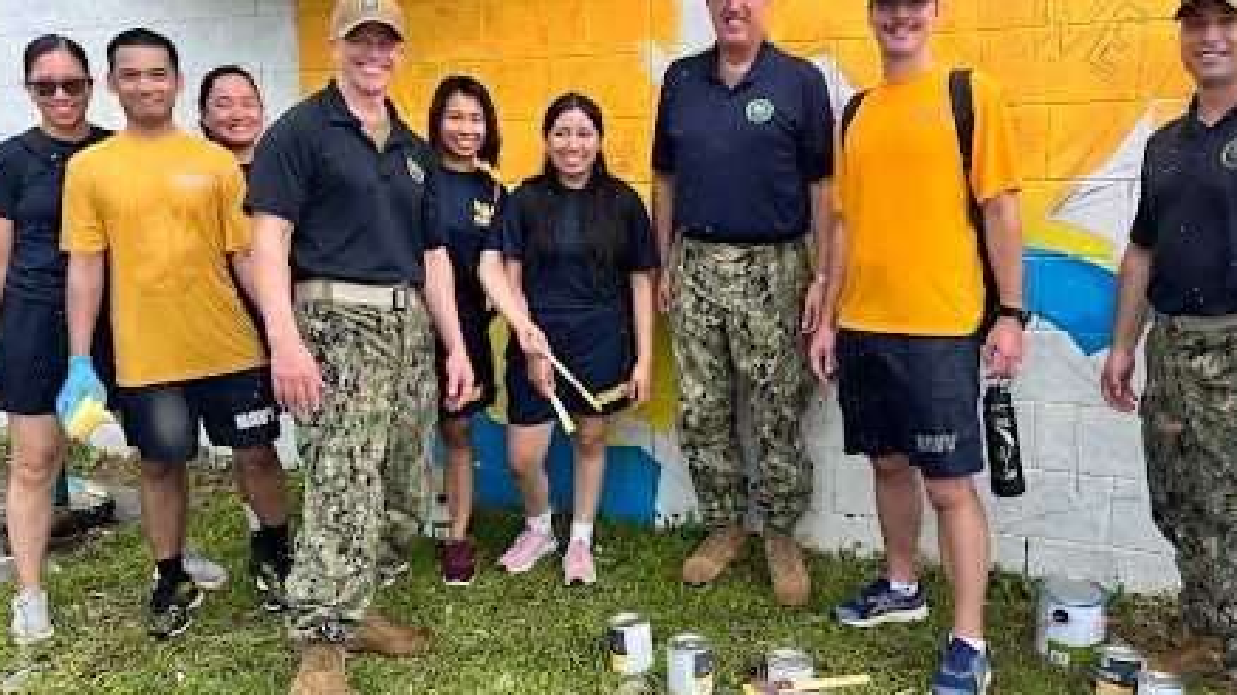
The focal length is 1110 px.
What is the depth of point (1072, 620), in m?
3.340
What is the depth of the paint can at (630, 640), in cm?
338.7
